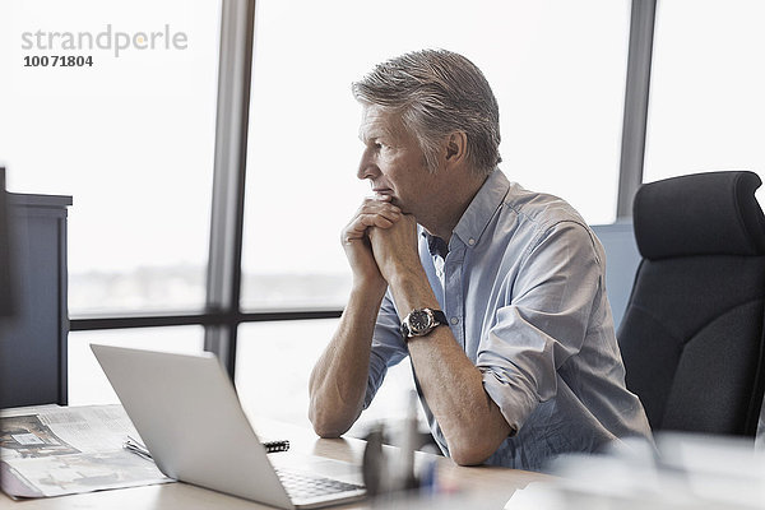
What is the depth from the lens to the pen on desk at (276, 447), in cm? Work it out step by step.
Edge pixels: (263, 446), (290, 444)
Physical size parallel to the image plane ≈ 3.3 cm
Apparent size = √((290 − 263)² + (446 − 444)²) = 27 px
Focal length ≈ 1570 px
Distance from the camera = focal length × physical size ÷ apparent size = 1570 × 3.3 ÷ 27 = 191.9 cm
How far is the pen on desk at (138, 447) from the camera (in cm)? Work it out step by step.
Edge pixels: (123, 442), (154, 461)
Physical size parallel to the image plane ≈ 4.2 cm
Apparent size = √((154 − 123)² + (461 − 442)²) = 36 px
Distance from the camera = focal length × physical size ÷ apparent size = 1570 × 4.2 ÷ 36 = 183.2 cm
